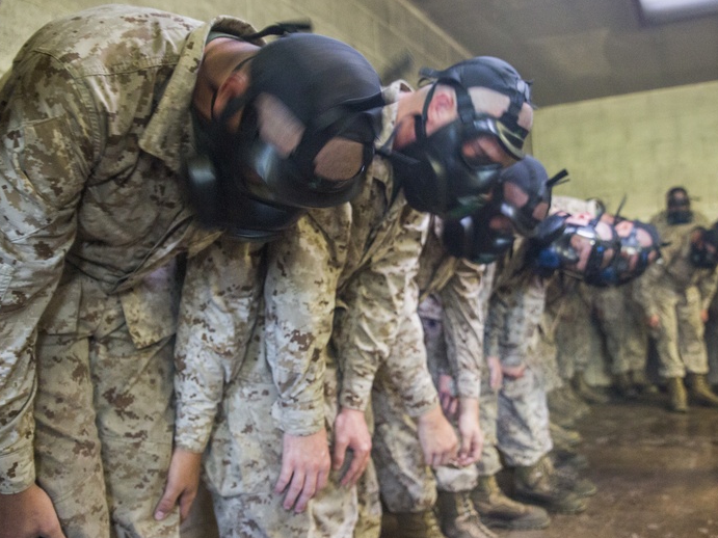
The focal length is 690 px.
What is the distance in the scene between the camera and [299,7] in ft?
10.6

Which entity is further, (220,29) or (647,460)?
(647,460)

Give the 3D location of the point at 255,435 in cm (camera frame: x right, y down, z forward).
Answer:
(-24, 39, 163)

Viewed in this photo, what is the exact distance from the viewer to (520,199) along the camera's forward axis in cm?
237

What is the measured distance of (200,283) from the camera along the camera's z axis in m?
1.55

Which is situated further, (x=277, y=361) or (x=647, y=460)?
(x=647, y=460)

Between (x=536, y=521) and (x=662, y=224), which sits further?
(x=662, y=224)

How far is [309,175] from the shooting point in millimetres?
1187

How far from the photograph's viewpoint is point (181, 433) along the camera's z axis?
60.2 inches

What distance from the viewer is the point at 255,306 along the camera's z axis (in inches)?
63.8

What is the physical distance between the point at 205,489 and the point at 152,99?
1.46 meters

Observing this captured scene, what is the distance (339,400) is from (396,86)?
33.3 inches

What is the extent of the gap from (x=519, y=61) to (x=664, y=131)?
214cm

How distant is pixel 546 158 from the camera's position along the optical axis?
24.3ft

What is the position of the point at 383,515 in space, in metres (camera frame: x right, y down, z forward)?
(0.11, 1.07, 2.99)

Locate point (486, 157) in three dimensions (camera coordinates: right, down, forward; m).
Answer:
(0.32, -0.28, 1.73)

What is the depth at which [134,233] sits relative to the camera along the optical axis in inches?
54.5

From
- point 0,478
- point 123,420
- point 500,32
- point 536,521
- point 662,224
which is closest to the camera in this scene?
point 0,478

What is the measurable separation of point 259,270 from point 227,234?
13 cm

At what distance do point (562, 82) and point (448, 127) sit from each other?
17.3 feet

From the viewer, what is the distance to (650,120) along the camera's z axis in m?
7.00

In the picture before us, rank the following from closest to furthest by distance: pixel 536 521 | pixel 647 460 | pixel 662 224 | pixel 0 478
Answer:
pixel 0 478 → pixel 536 521 → pixel 647 460 → pixel 662 224

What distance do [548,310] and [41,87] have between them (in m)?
3.50
